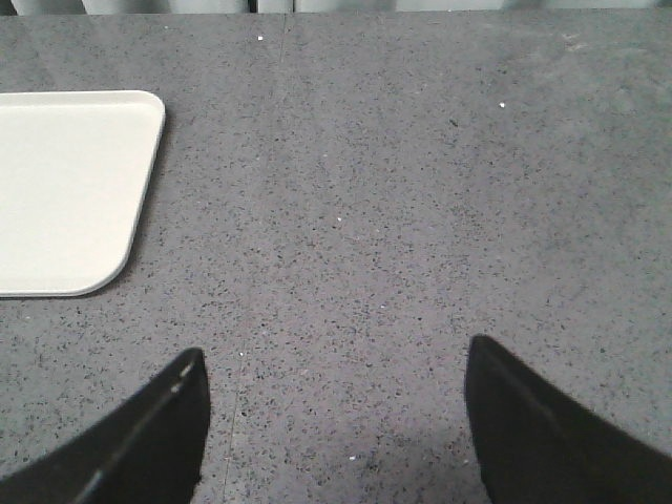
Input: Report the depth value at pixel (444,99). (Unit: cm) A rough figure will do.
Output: 50 centimeters
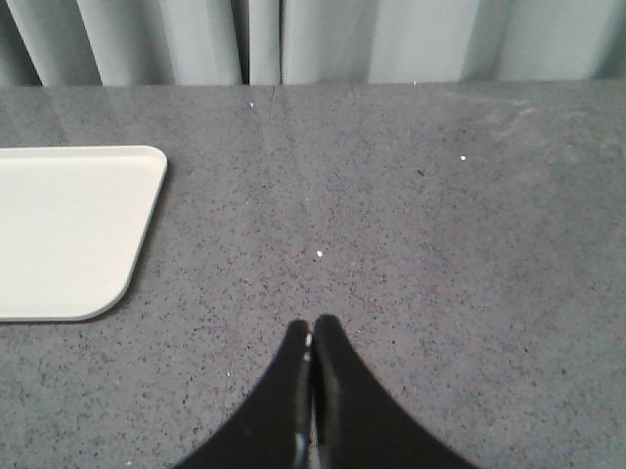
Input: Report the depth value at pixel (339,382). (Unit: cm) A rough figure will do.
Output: 8 centimeters
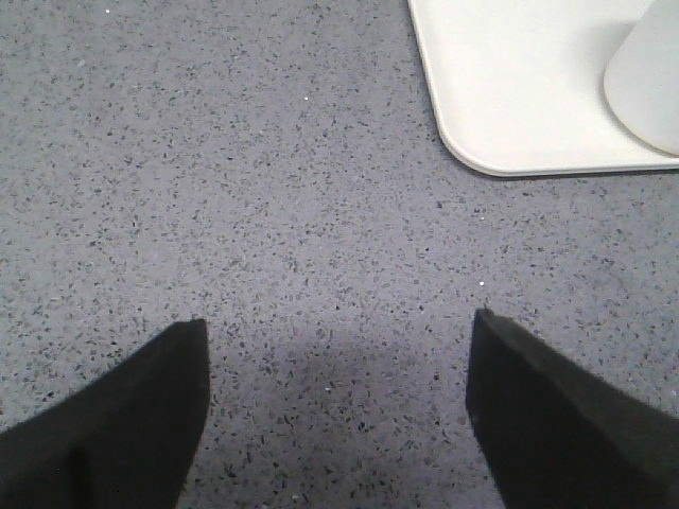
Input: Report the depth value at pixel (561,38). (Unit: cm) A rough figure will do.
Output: 34 centimeters
